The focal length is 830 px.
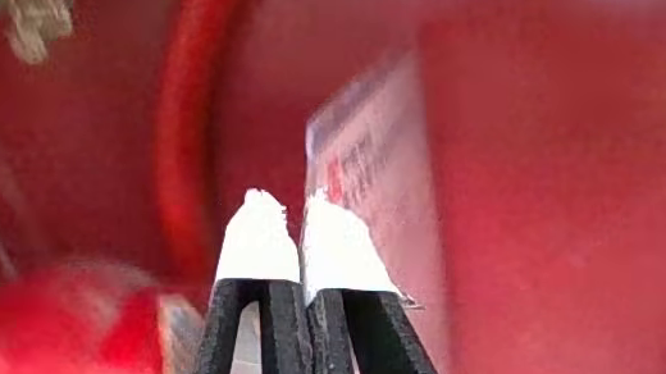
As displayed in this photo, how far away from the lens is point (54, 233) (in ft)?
1.136

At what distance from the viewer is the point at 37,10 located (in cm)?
22.6

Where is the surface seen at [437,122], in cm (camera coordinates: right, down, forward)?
(3.5, -2.2, 29.5)

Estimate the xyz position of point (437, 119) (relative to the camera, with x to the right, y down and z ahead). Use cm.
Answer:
(3.5, -2.2, 29.5)

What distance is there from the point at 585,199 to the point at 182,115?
13.9 centimetres

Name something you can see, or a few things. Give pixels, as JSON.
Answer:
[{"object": "card", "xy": [375, 168]}]

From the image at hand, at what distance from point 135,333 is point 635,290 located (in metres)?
0.171

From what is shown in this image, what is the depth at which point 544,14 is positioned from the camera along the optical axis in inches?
10.93

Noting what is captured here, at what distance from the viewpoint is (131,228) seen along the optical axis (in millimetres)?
336

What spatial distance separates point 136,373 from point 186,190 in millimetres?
87

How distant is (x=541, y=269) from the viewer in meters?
0.301

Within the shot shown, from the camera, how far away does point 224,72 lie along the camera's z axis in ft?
0.998

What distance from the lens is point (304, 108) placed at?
0.994 feet

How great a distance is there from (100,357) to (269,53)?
127 millimetres

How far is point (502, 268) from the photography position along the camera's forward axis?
30.4cm
